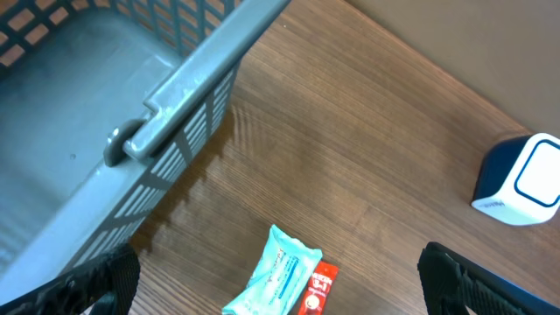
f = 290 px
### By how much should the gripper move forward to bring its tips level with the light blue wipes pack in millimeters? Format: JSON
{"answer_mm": 197}

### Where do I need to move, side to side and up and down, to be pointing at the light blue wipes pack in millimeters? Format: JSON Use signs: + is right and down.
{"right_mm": 11, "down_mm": 207}

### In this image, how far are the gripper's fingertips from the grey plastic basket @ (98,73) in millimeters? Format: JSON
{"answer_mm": 384}

